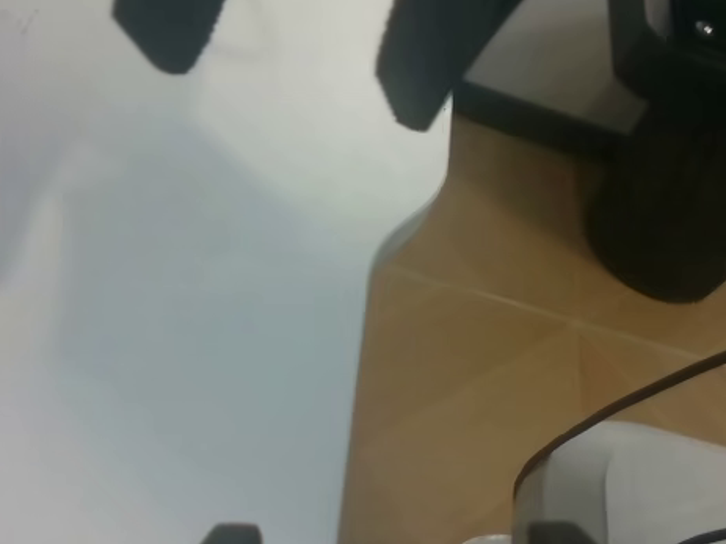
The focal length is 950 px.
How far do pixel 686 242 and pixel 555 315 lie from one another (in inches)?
7.89

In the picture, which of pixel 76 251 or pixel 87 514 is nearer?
pixel 87 514

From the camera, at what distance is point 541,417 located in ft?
3.968

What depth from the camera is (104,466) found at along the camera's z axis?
0.776 feet

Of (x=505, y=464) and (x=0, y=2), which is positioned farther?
(x=505, y=464)

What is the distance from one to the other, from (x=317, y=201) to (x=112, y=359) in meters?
0.085

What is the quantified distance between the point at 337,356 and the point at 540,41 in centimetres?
118.3

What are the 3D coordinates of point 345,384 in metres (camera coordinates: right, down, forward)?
(-0.005, 0.032, 0.269)

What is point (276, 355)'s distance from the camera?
0.879ft

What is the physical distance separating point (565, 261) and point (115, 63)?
3.716 ft

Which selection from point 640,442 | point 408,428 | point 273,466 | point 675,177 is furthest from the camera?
point 675,177

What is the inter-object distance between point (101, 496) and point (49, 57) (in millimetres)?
146

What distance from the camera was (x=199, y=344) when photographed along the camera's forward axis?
26.3cm

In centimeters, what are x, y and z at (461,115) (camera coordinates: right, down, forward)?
(15.5, -24.5, 150.2)

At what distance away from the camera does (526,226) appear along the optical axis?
139.3 cm

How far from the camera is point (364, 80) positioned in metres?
0.339

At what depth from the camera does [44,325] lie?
0.830 feet

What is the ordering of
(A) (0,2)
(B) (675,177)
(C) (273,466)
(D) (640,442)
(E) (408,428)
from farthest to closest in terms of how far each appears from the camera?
(B) (675,177) → (E) (408,428) → (D) (640,442) → (A) (0,2) → (C) (273,466)

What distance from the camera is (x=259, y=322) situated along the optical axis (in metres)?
0.272

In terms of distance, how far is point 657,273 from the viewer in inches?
54.00

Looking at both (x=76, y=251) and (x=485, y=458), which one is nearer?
(x=76, y=251)

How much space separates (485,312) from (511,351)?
0.065m

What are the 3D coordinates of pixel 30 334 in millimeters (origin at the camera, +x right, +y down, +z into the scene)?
(-87, 16, 250)
